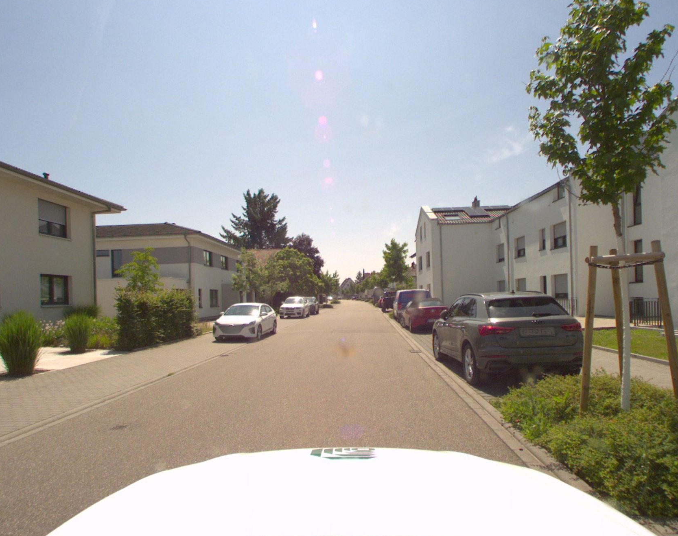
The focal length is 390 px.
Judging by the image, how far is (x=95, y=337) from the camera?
42.3ft

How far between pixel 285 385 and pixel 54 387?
457 centimetres

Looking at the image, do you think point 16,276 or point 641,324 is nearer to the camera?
point 16,276

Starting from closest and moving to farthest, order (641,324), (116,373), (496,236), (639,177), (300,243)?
(639,177)
(116,373)
(641,324)
(496,236)
(300,243)

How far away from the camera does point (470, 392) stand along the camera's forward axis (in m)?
6.23

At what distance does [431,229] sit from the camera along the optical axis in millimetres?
33451

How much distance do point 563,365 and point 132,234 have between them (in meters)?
30.1

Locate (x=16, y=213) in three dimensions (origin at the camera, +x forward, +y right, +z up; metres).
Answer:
(14.12, -11.44, 1.86)

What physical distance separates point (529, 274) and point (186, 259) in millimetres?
23973

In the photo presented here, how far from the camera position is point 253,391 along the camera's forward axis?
6.68 meters

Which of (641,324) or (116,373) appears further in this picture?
(641,324)

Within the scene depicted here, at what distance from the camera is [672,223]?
14.5 m

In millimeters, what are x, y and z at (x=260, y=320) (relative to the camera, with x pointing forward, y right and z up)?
(15927, -3213, -2116)

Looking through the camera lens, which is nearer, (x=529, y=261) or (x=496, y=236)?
(x=529, y=261)

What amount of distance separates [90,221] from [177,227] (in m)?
13.7

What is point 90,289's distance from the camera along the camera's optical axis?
694 inches

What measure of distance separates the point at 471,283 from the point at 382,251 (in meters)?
9.16

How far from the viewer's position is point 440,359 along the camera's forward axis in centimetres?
939

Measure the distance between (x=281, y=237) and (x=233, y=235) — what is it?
854 centimetres

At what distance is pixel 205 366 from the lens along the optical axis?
31.9ft

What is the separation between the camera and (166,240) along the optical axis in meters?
29.2

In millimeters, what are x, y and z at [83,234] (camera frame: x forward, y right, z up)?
(17450, -11265, 1417)

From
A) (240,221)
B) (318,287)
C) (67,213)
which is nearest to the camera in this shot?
(67,213)
